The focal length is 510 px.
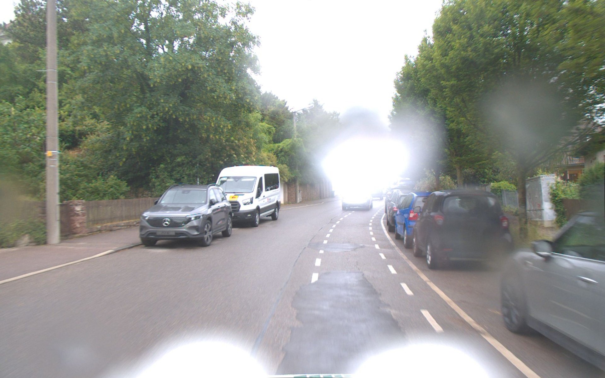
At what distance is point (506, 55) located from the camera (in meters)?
10.9

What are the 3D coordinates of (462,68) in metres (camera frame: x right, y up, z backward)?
(3.50, 2.53, -11.45)

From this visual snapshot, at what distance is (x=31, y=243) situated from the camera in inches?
525

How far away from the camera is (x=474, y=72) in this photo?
1131cm

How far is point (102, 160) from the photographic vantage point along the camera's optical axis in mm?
29316

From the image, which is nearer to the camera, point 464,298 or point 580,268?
point 580,268

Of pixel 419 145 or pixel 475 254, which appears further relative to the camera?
pixel 419 145

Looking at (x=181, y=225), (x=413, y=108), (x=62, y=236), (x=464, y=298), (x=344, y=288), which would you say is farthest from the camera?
(x=413, y=108)

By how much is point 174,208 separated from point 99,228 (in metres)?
5.10

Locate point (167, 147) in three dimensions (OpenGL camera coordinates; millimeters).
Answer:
(-7177, 1884, -26021)

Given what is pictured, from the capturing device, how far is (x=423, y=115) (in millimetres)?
19542

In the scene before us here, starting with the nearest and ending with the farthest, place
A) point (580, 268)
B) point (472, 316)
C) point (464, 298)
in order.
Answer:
point (580, 268)
point (472, 316)
point (464, 298)

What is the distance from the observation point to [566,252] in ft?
16.0

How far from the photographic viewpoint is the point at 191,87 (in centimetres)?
2575

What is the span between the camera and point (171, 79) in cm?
2295

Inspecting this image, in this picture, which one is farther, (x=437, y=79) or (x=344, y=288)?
(x=437, y=79)

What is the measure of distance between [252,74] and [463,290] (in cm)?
2224

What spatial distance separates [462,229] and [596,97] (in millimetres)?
4080

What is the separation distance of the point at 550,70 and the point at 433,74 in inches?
150

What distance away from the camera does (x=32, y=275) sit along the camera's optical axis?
9.34m

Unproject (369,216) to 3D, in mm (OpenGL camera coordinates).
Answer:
(3277, -1514, -26701)

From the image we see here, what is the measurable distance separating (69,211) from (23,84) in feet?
84.4

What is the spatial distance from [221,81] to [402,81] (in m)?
8.67
